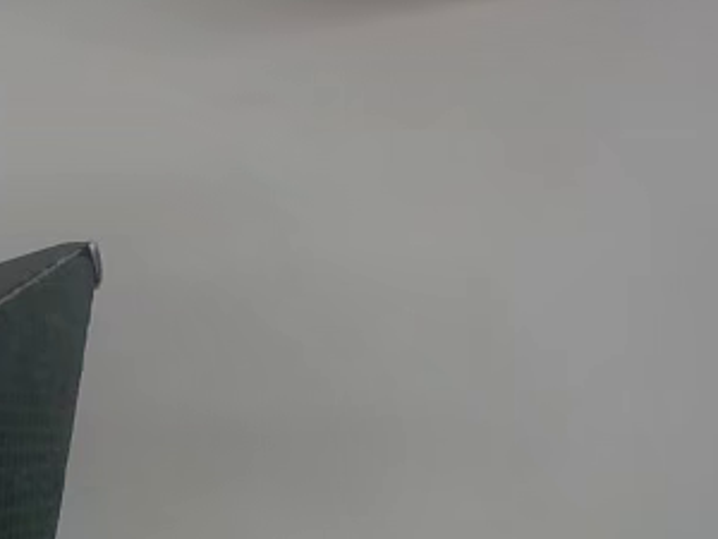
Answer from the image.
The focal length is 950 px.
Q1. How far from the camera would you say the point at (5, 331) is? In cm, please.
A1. 7.5 cm

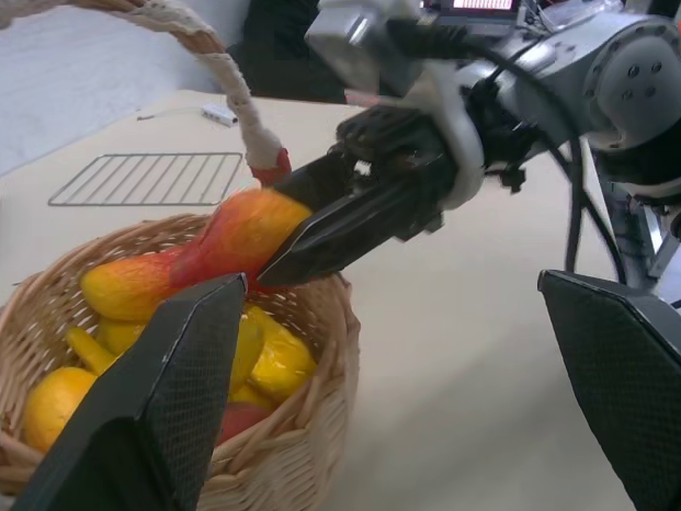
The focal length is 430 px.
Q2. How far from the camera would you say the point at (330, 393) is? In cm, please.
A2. 19.1 cm

